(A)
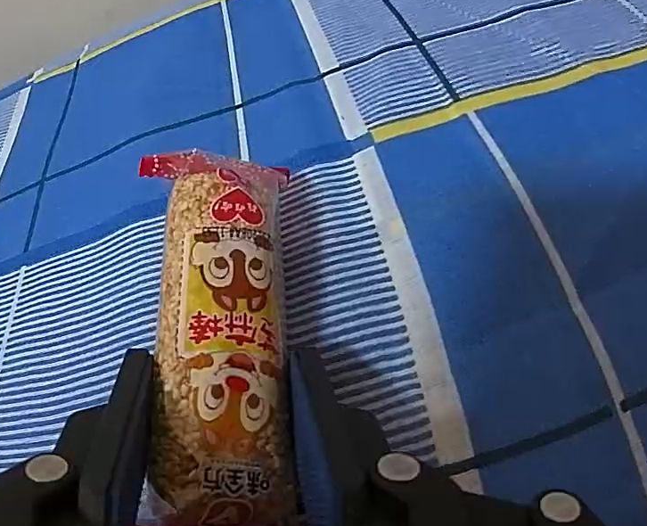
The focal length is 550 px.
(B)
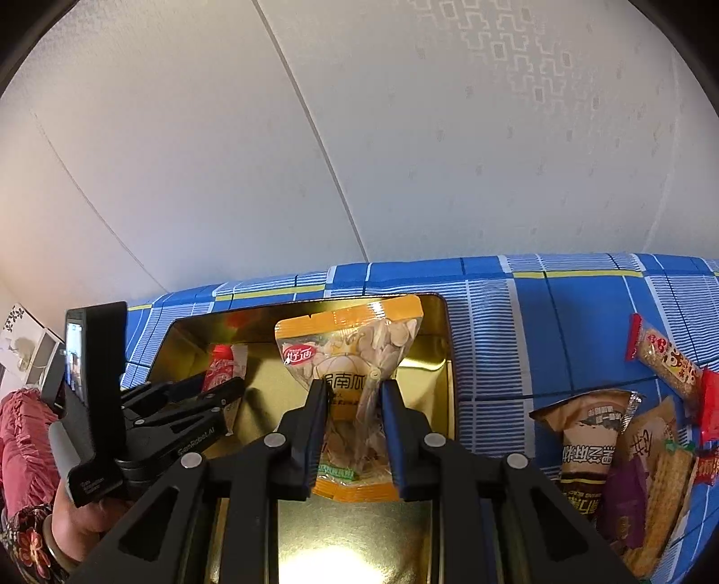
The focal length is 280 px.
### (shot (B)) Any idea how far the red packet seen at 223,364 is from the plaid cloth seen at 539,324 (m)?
0.29 meters or so.

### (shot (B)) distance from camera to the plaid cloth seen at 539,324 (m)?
Somewhere near 0.19 meters.

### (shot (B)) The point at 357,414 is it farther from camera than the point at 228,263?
no

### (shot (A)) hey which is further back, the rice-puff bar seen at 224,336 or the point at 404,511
Probably the rice-puff bar seen at 224,336.

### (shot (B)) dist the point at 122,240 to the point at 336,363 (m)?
About 0.45 meters, straight-line.

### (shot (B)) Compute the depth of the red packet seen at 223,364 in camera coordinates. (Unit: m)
0.25 meters from the camera.

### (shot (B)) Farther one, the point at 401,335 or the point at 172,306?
The more distant is the point at 172,306.

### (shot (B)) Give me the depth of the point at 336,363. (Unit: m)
Its depth is about 0.12 meters.

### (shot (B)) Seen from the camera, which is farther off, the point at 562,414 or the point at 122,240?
The point at 122,240, I'd say.

